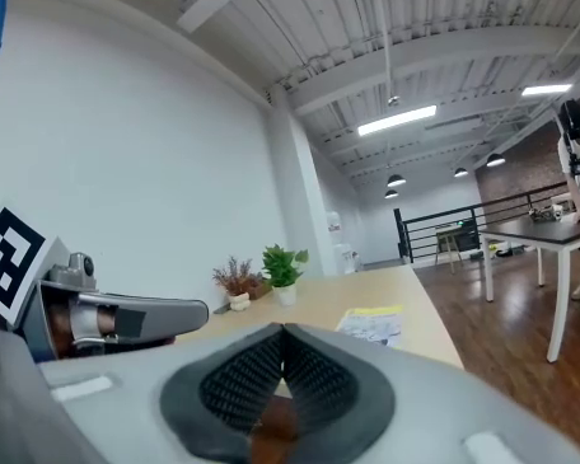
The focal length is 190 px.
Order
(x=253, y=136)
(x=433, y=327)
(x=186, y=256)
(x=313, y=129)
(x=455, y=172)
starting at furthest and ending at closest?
(x=455, y=172) > (x=313, y=129) > (x=253, y=136) > (x=186, y=256) > (x=433, y=327)

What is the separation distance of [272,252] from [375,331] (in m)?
0.53

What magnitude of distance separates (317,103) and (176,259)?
2306mm

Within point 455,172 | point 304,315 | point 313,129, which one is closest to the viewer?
point 304,315

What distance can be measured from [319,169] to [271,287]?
2.83m

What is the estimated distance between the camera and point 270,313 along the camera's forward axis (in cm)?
80.6

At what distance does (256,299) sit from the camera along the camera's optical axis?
106.3 cm

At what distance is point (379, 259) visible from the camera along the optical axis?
536.6 cm

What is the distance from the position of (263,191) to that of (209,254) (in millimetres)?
859

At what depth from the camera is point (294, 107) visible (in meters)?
2.15

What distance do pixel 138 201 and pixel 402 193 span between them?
19.781ft

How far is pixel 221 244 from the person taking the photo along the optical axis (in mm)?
1134

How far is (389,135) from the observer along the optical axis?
10.995 ft

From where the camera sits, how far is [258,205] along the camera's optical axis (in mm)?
1578

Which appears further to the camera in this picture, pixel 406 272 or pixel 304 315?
pixel 406 272

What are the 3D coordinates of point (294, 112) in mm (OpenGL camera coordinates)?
(62, 1511, -2177)

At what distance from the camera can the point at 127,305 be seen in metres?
0.10

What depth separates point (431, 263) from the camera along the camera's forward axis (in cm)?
327.7

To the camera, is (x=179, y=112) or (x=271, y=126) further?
(x=271, y=126)

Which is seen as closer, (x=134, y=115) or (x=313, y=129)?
(x=134, y=115)

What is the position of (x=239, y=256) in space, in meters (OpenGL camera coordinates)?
(-0.337, -0.164, -1.255)

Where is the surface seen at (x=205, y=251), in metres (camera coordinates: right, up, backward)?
(-0.472, -0.108, -1.012)

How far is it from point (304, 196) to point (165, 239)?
1404mm
